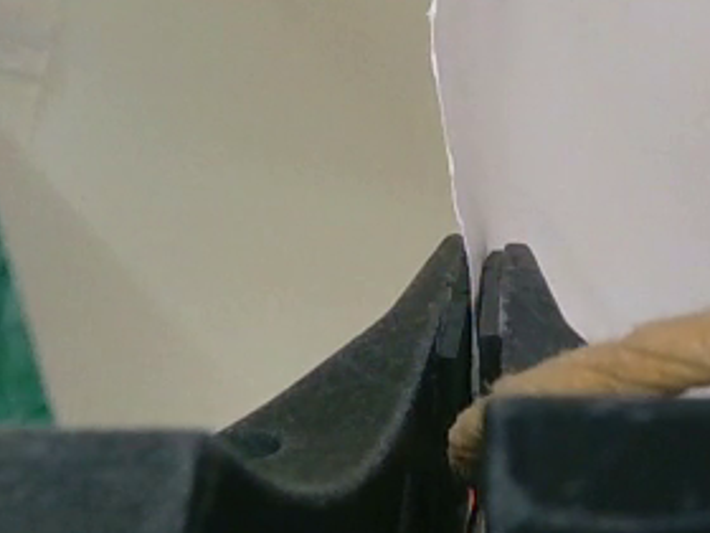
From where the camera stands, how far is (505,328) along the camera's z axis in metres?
0.109

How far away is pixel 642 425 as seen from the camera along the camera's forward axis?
0.038m

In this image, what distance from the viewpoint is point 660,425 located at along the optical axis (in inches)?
1.51

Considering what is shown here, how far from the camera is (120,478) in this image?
39 mm

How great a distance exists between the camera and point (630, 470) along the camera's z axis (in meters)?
0.038

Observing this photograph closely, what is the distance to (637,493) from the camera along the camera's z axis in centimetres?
3.7

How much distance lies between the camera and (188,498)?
38 mm

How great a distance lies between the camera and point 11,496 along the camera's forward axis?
0.129 feet
